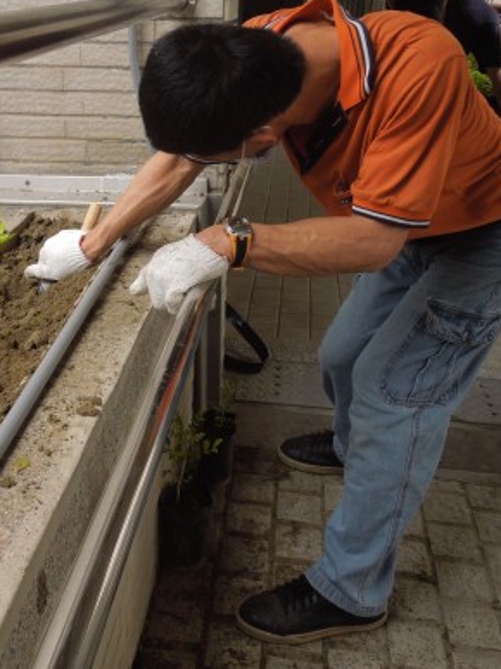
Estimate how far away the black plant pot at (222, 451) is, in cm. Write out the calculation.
Edge pixels: (216, 409), (216, 486)
Physical span: about 29.7 cm
Span in pixels = 486 - 409 = 77 px
Focal length: about 770 px
Distance = focal length * physical span / span in pixels = 770 * 29.7 / 77 = 297.0 cm
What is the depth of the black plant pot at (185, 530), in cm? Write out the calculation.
Edge pixels: (186, 483), (185, 568)
Physical span: about 29.3 cm
Span in pixels = sqrt((186 - 185)^2 + (568 - 483)^2) = 85 px
Distance = focal length * physical span / span in pixels = 770 * 29.3 / 85 = 265.4 cm
